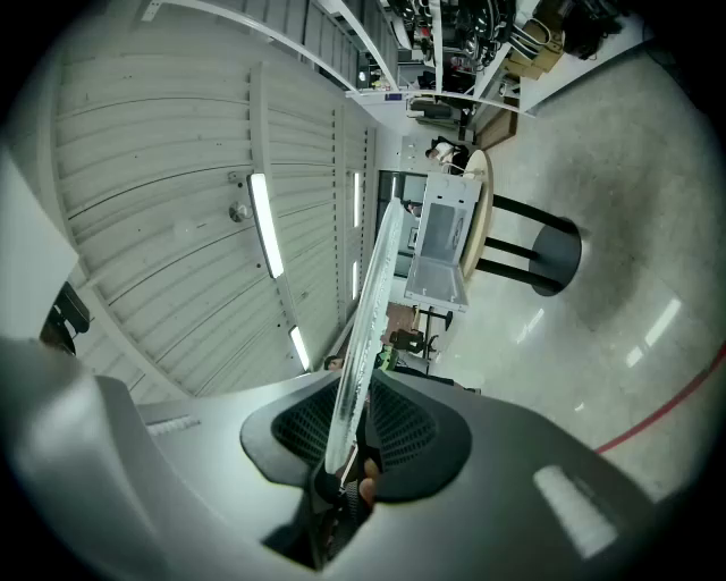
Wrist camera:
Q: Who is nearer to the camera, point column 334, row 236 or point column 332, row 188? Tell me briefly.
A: Point column 332, row 188 is closest.
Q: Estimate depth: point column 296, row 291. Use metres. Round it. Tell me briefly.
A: Close to 3.4 m.
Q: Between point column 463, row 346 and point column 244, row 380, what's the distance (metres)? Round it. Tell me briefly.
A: I'd say 3.7 m.
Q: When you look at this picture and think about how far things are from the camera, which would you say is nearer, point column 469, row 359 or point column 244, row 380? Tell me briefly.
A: Pretty sure it's point column 469, row 359.
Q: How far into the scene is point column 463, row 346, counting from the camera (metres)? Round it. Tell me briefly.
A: 2.5 m from the camera.
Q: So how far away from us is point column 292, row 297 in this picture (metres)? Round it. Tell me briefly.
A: 2.9 m, roughly.
